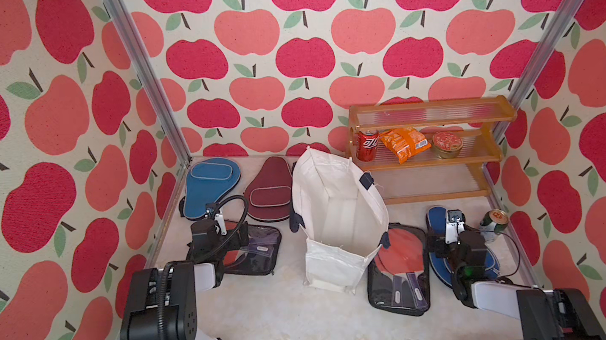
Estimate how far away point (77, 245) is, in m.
0.713
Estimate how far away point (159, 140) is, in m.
1.101
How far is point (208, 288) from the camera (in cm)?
66.3
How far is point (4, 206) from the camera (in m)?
0.542
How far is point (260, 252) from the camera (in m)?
0.937
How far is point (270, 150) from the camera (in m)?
1.246
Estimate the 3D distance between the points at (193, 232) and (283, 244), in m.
0.327
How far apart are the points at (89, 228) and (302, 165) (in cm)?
55.5
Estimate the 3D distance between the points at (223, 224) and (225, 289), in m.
0.197
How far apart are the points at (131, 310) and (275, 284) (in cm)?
48.9
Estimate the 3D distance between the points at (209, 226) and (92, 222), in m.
0.288
